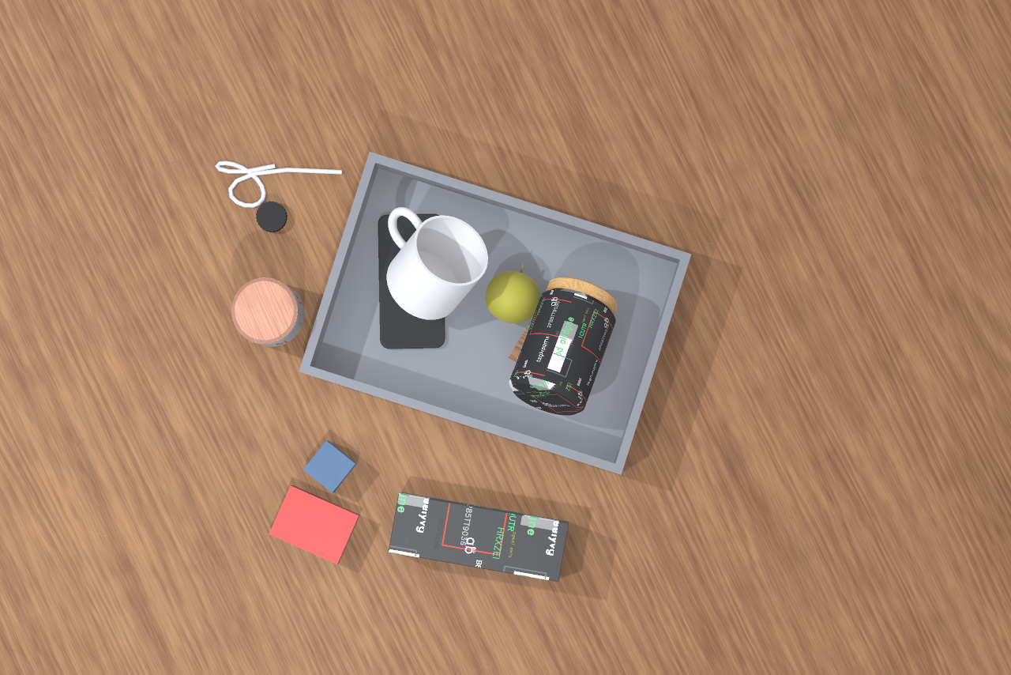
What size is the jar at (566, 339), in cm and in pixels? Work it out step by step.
True size ≈ 15.3 cm
Edges: (541, 410), (587, 282)
Size in pixels = √((587 - 541)² + (410 - 282)²) = 136 px
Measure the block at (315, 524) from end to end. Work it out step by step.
True size ≈ 8.5 cm
Edges: (279, 509), (348, 539)
Size in pixels = √((348 - 279)² + (539 - 509)²) = 75 px
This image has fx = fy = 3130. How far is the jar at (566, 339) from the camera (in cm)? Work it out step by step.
Depth = focal length × true size / size in pixels = 3130 × 15.3 / 136 = 352.1 cm
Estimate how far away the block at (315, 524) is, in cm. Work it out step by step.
Depth = focal length × true size / size in pixels = 3130 × 8.5 / 75 = 354.7 cm
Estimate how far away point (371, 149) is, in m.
3.599
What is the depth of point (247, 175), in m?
3.594
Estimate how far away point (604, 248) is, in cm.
359.0
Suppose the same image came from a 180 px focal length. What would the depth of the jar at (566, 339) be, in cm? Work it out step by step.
Depth = focal length × true size / size in pixels = 180 × 15.3 / 136 = 20.2 cm
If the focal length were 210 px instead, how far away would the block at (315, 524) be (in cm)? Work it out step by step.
Depth = focal length × true size / size in pixels = 210 × 8.5 / 75 = 23.8 cm
